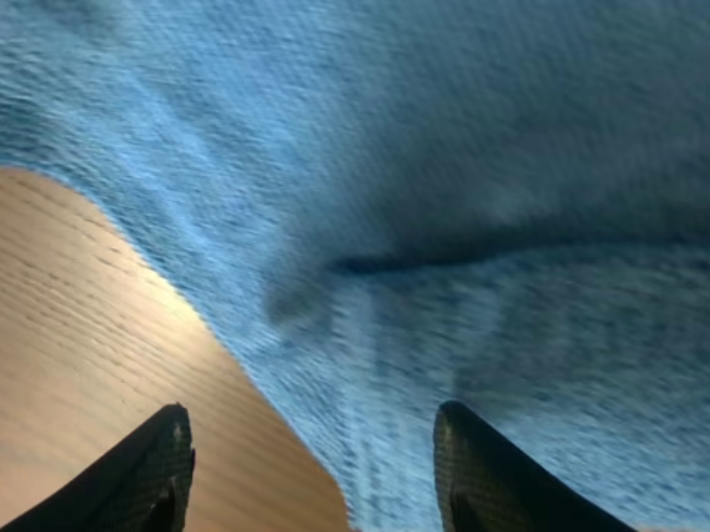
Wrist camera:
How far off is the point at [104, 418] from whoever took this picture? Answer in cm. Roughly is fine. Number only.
14
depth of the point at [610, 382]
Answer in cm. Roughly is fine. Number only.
10
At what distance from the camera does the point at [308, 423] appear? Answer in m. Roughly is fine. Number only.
0.13
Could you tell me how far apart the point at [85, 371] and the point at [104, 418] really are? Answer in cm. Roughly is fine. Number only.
2
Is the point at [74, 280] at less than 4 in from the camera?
no
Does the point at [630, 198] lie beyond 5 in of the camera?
no
